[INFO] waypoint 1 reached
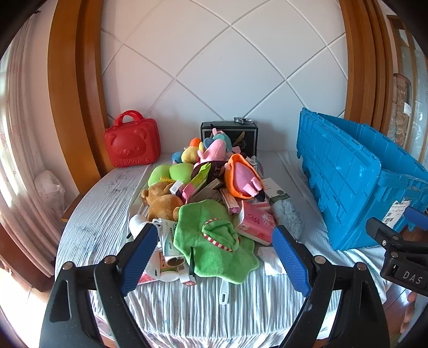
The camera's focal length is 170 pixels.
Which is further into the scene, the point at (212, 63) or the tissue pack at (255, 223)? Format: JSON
{"answer": "point at (212, 63)"}

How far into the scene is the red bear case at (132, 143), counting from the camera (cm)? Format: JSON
{"answer_cm": 73.1}

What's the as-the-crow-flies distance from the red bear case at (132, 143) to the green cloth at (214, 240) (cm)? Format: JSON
{"answer_cm": 65.3}

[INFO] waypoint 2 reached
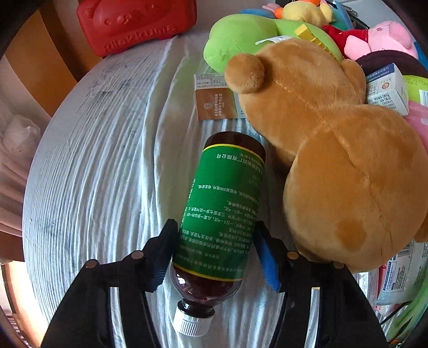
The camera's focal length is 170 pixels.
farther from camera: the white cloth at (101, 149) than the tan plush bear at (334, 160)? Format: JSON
{"answer": true}

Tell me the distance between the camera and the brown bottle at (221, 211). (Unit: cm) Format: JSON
{"answer_cm": 9.6}

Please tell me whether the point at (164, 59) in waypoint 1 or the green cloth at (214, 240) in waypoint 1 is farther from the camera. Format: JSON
{"answer": "point at (164, 59) in waypoint 1"}

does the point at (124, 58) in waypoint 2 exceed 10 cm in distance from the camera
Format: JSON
{"answer": true}

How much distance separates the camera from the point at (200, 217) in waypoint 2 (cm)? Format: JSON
{"answer_cm": 9.6}

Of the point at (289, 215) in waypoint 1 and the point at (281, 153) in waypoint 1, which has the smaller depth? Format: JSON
{"answer": "point at (289, 215) in waypoint 1"}

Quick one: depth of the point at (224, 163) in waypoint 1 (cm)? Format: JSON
{"answer_cm": 48.0}

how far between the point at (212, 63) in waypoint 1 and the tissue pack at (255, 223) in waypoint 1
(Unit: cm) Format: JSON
{"answer_cm": 78.2}

